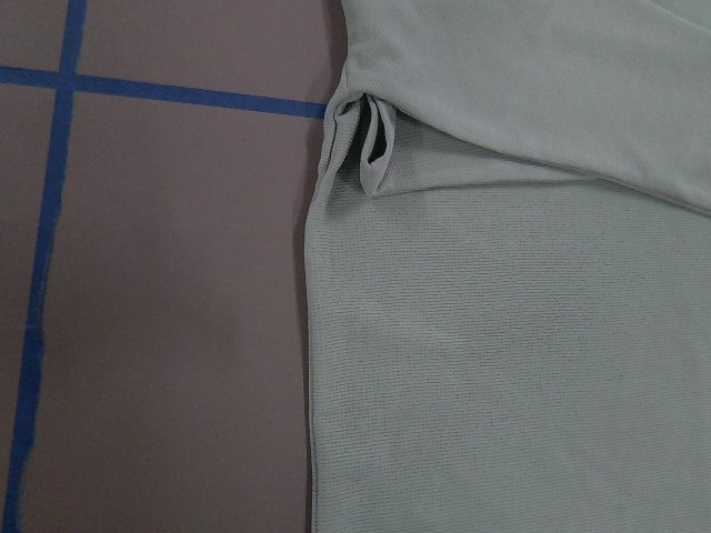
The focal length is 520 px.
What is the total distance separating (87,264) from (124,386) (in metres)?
0.068

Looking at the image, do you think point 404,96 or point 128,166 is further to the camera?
point 404,96

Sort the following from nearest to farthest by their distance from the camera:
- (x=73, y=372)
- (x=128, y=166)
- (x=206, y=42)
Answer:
(x=73, y=372) → (x=128, y=166) → (x=206, y=42)

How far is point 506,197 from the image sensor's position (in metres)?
0.335

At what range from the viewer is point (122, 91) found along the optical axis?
0.292 meters

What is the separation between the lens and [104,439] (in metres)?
0.260

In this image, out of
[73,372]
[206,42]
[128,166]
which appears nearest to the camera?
[73,372]

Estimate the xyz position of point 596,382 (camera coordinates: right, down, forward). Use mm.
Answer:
(152, 72, 327)

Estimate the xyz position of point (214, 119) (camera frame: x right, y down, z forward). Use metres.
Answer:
(-0.082, -0.088, 0.301)

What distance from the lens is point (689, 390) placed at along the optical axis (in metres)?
0.342

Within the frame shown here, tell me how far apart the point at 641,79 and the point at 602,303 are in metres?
0.173

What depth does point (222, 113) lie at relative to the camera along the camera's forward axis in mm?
303

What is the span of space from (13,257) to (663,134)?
42.3 cm

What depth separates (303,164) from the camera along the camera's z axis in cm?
30.9

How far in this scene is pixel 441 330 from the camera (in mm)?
309

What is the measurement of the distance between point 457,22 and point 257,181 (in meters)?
0.178

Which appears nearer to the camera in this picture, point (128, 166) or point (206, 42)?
point (128, 166)

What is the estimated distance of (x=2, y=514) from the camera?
245mm

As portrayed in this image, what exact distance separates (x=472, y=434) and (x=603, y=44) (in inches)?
11.52

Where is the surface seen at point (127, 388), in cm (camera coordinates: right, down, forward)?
(-11.8, 6.1, 26.7)

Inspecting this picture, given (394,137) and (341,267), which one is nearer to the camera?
(341,267)

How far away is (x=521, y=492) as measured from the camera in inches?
11.99

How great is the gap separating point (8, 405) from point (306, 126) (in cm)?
21.8
